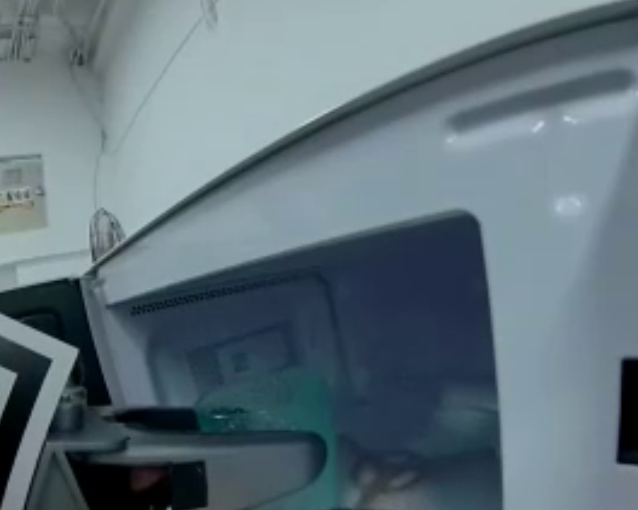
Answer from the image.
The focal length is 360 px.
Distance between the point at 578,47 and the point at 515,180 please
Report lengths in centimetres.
Roughly 2.8 cm.
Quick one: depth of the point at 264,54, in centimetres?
Roughly 113.4 cm.
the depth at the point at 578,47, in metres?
Roughly 0.055 m.
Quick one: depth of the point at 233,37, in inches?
Roughly 49.3 in.
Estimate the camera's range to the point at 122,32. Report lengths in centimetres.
Roughly 209.7 cm.
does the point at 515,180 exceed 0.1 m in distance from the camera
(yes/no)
No.
